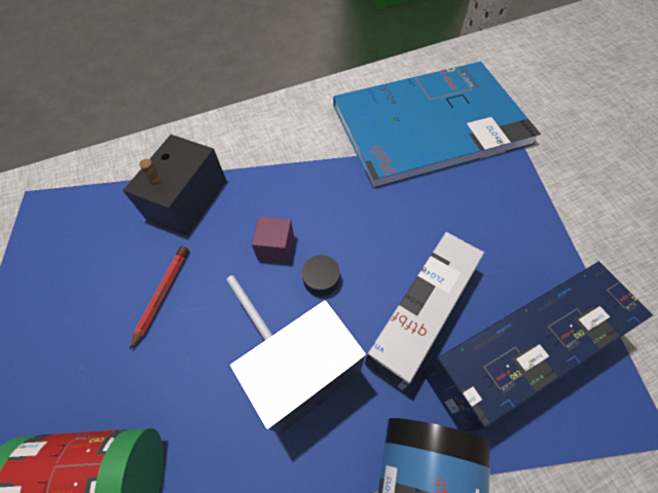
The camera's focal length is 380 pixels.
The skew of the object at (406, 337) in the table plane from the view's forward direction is 37 deg.
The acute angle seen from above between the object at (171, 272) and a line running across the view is 74 deg.
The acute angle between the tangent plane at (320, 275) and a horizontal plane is 0 deg.
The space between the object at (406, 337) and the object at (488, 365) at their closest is 0.2 inches.
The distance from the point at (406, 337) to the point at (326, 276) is 3.3 inches.
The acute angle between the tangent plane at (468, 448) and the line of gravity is 69 deg.
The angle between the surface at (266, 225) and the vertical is 90 deg.
